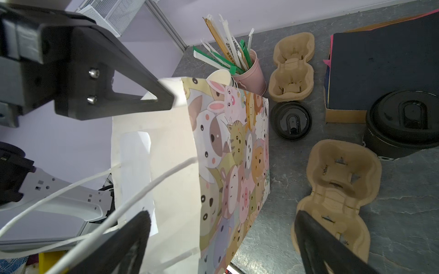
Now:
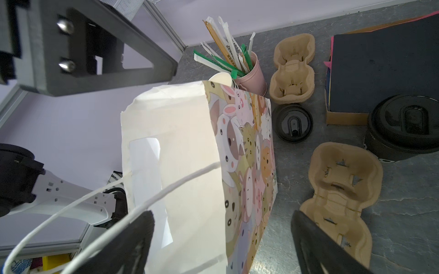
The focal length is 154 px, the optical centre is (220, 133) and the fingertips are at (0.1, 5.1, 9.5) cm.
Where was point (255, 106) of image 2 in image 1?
[250, 105]
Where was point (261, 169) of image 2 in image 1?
[251, 169]
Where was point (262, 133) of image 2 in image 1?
[256, 132]
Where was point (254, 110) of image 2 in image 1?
[248, 109]
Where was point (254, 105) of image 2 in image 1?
[249, 104]
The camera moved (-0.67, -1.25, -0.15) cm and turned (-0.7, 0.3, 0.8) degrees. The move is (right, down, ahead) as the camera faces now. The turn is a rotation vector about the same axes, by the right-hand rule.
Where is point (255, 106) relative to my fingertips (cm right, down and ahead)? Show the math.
Match in image 1: (250, 105)
Lens distortion: small
With the camera's turn undone = (250, 105) rotated by (0.7, -0.3, -0.8) degrees = (249, 103)
Parallax in x = 249 - 255 = -6 px, too small to triangulate
Depth by eye: about 21.4 cm
Right of the camera: about 4.9 cm
Down from the camera: about -3.5 cm
From the fingertips = (right, down, depth) - fingertips = (4.9, -3.5, 21.4) - (0.1, 5.1, 9.5) = (4.8, -8.6, 11.9) cm
Would closing now pinch that exact spot? no
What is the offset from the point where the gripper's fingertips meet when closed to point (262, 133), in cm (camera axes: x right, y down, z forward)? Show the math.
Match in image 1: (256, 132)
Lens distortion: small
With the camera's turn undone = (256, 132) rotated by (0.7, -0.3, -0.8) degrees = (255, 130)
Parallax in x = 255 - 262 = -7 px, too small to triangulate
Depth by eye: about 23.4 cm
Right of the camera = (x - centre x) * depth / focal length = (262 - 220) * 23.4 / 154 = 6.4 cm
Down from the camera = (y - centre y) * depth / focal length = (133 - 133) * 23.4 / 154 = 0.0 cm
From the fingertips = (right, down, depth) - fingertips = (6.4, 0.0, 23.4) - (0.1, 5.1, 9.5) = (6.3, -5.1, 13.9) cm
Would closing now pinch that exact spot? no
